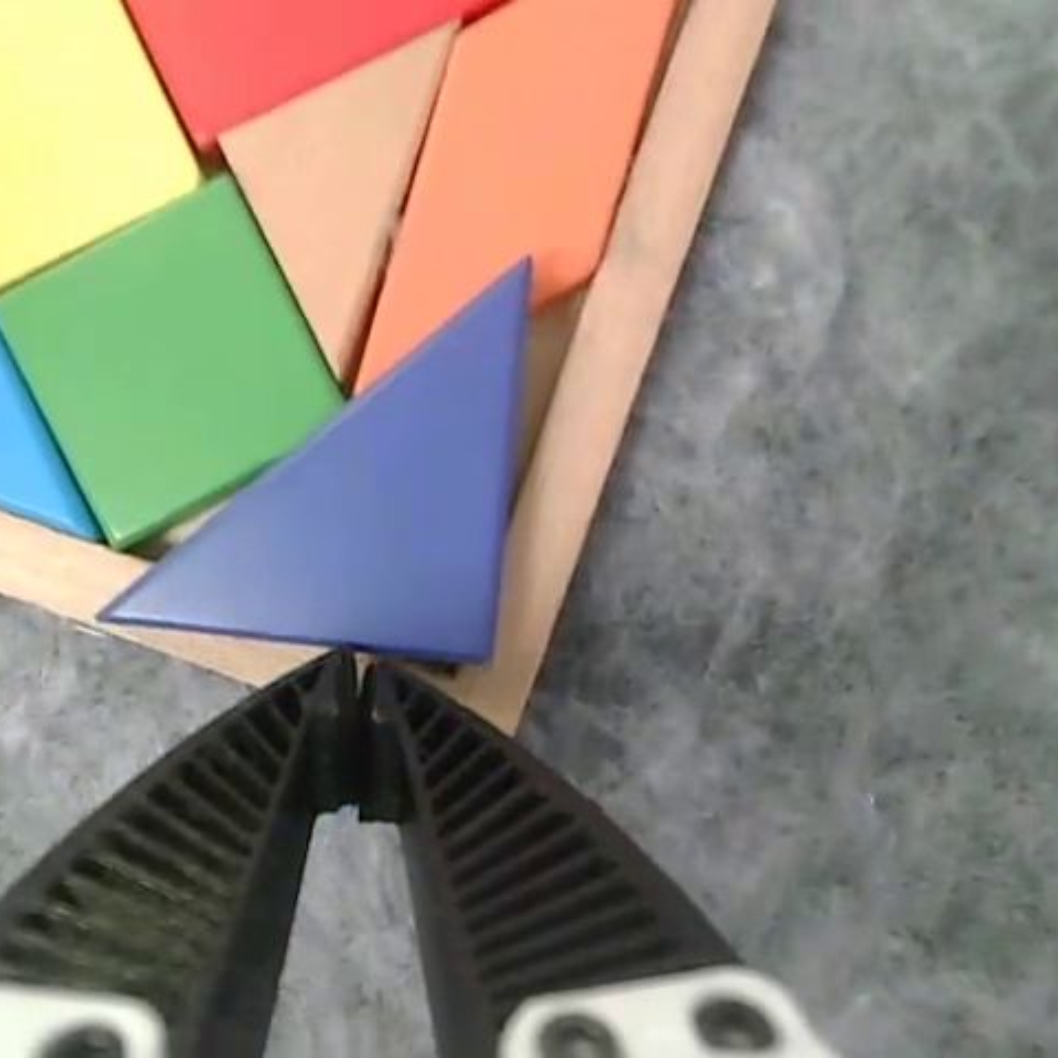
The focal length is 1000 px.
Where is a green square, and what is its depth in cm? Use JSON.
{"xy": [164, 347], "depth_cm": 13.0}
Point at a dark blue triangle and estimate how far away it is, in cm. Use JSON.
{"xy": [364, 545], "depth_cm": 12.0}
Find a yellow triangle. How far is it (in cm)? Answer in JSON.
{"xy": [3, 131], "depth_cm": 13.2}
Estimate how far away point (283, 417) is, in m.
0.128
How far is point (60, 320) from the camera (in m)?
0.131
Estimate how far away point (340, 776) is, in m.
0.116
